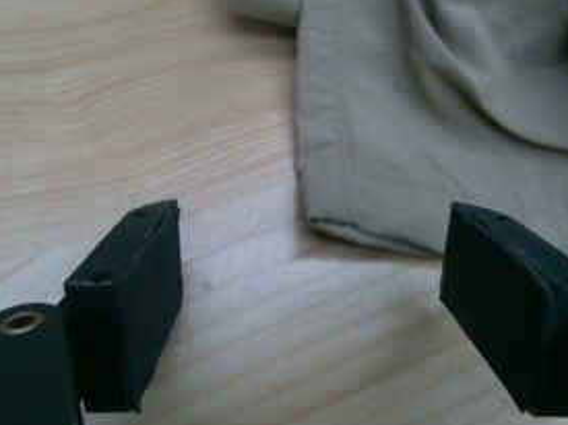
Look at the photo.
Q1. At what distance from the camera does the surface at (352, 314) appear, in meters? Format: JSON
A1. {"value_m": 0.110}

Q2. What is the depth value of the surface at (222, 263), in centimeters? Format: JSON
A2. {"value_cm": 11.2}

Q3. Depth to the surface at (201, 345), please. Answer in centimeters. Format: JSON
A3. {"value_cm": 10.2}

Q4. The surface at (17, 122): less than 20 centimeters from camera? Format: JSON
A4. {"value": true}

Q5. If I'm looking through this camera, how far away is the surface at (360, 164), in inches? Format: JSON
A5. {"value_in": 4.6}

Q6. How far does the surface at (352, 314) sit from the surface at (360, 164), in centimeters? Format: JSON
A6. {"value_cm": 3.8}

